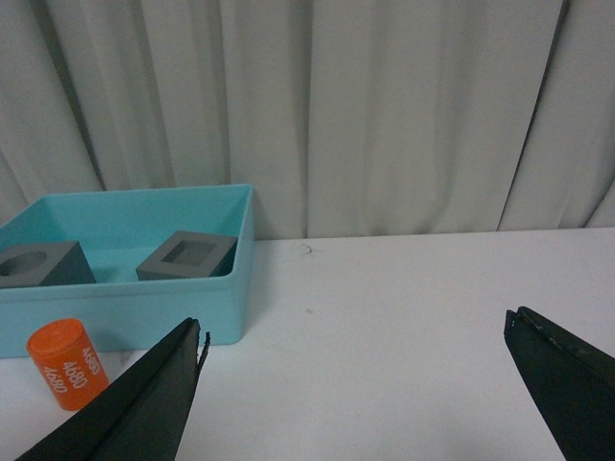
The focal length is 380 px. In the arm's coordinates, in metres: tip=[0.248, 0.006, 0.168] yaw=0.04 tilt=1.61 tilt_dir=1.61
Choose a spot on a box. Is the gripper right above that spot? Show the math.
Box: at (226, 289)
Going straight down, the gripper lands: below the image
Offset right in the image ≈ -0.096 m
Offset up in the image ≈ 0.239 m
Image right, in the arm's axes = (cos(yaw), sin(yaw)) = (cos(0.04), sin(0.04)) = (0.999, 0.040)
Image up, in the arm's axes = (-sin(yaw), cos(yaw)) = (-0.040, 0.999)
Move = offset right · image right + offset up · image up = -0.096 · (0.999, 0.040) + 0.239 · (-0.040, 0.999) = (-0.105, 0.235) m
Target = tip + move = (0.248, 0.006) + (-0.105, 0.235) = (0.143, 0.241) m
Length of the move = √((-0.105)² + 0.235²) = 0.257 m
Lined up (within 0.02 m)? 0.257 ≥ 0.02, so no
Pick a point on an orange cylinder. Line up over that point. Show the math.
Orange cylinder: at (67, 365)
Going straight down, the gripper lands: below the image
Offset right in the image ≈ -0.228 m
Offset up in the image ≈ 0.167 m
Image right, in the arm's axes = (cos(yaw), sin(yaw)) = (cos(0.04), sin(0.04)) = (0.999, 0.040)
Image up, in the arm's axes = (-sin(yaw), cos(yaw)) = (-0.040, 0.999)
Move = offset right · image right + offset up · image up = -0.228 · (0.999, 0.040) + 0.167 · (-0.040, 0.999) = (-0.234, 0.158) m
Target = tip + move = (0.248, 0.006) + (-0.234, 0.158) = (0.014, 0.164) m
Length of the move = √((-0.234)² + 0.158²) = 0.282 m
Lined up before the move (within 0.02 m)? 0.282 ≥ 0.02, so no
